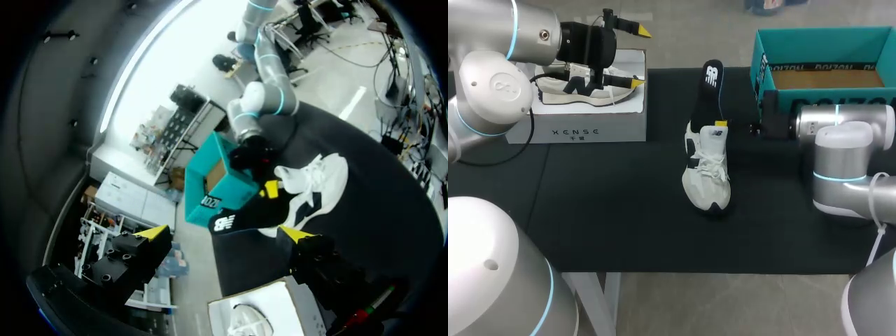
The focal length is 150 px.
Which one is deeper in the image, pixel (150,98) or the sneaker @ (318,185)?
Pixel (150,98)
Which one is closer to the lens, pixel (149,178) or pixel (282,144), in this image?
Pixel (282,144)
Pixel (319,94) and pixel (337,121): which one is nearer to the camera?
Pixel (337,121)
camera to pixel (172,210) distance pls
Around 3.25 m
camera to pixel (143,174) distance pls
Around 3.26 m
